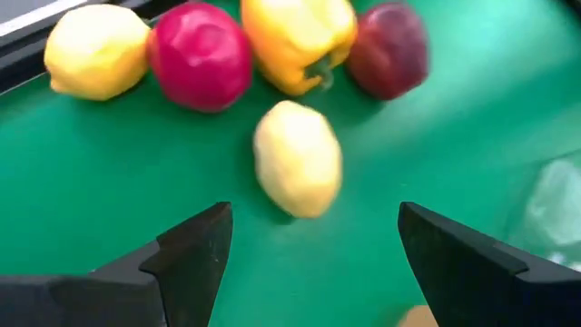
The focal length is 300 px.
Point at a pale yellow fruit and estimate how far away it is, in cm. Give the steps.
Position in the image: (297, 149)
Edges: (297, 104), (297, 216)
Apparent size = 216 - 104 = 112 px
Actual size ≈ 7.6 cm
Depth = focal length · actual size / apparent size = 300 · 7.6 / 112 = 20.4 cm
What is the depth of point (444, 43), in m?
0.322
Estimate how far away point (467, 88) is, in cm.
31.6
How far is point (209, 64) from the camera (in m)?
0.182
